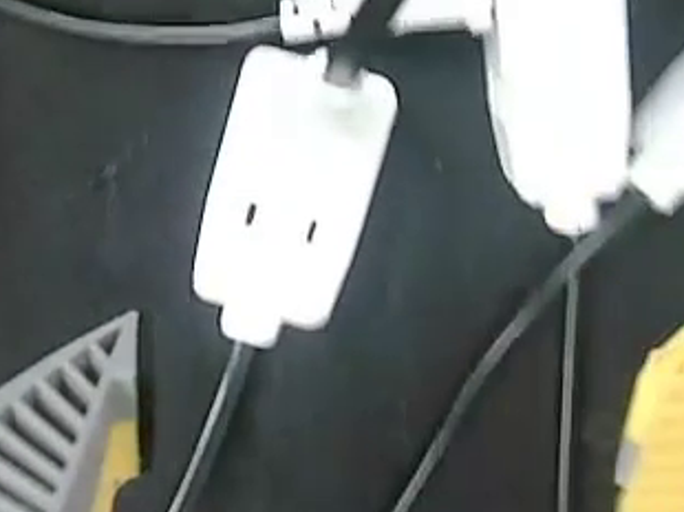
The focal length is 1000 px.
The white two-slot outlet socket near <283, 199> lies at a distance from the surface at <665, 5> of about 3 in.
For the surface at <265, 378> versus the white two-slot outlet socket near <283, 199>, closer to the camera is the white two-slot outlet socket near <283, 199>.
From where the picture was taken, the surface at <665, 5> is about 8 in away.
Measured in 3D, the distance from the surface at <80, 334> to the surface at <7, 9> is 3 in.
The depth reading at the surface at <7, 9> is 8 in.
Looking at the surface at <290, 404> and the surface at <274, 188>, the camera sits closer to the surface at <274, 188>.
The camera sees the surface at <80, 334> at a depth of 8 in.
